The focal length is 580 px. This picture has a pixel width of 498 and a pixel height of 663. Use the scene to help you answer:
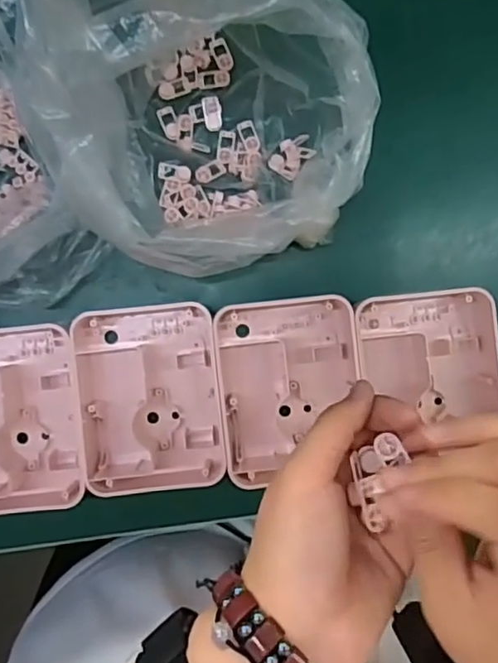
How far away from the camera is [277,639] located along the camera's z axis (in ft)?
0.704

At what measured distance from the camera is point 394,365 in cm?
43.7

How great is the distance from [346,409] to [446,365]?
21.0cm

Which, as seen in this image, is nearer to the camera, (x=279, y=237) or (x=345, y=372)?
(x=279, y=237)

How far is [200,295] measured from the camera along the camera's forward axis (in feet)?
1.470

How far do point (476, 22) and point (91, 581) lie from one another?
531mm

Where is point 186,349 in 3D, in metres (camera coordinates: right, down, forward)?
(-0.046, 0.013, 0.435)

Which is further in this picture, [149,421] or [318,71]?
[149,421]

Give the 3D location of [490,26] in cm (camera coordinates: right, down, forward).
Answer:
(19.1, -24.1, 44.6)

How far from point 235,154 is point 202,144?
0.026 m

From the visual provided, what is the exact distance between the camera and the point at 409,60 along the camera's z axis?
467 millimetres

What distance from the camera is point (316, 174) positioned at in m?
0.396

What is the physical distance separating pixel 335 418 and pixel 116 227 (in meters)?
0.173

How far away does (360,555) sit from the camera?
9.93 inches

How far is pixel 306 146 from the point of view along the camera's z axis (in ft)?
1.373

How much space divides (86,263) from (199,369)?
114 mm

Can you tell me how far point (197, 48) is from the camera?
425 millimetres

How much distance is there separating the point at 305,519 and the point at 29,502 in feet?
0.864

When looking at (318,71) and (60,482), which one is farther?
(60,482)

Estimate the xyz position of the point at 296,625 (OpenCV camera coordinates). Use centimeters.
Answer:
(1.7, 10.7, 21.7)

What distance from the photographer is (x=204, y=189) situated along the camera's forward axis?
43.1 centimetres
